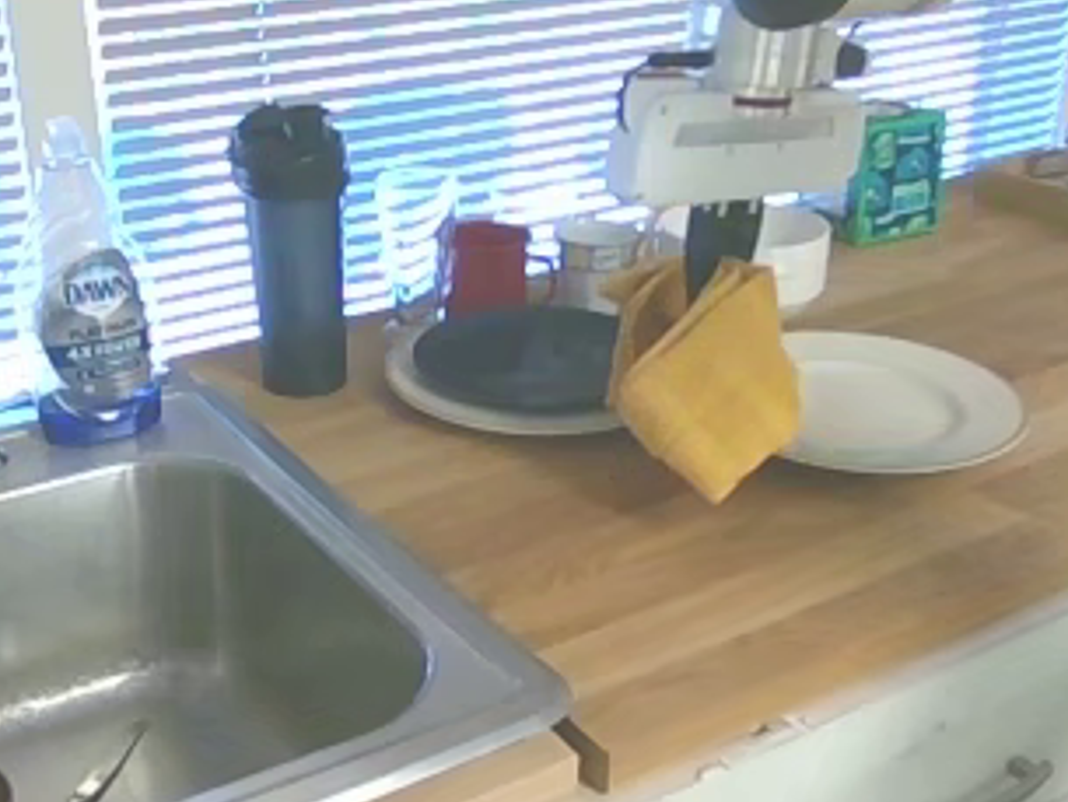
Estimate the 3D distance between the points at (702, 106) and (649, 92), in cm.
3.7
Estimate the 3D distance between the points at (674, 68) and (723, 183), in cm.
8.7
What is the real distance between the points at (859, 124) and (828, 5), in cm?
22.6
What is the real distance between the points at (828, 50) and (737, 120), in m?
0.070
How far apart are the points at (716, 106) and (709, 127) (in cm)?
1.4
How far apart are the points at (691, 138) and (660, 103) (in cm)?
3.9
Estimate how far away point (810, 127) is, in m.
0.941
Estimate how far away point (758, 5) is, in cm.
75.8
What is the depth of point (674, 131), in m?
0.884
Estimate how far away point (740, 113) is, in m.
0.904
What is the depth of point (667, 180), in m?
0.895
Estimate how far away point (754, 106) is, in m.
0.895
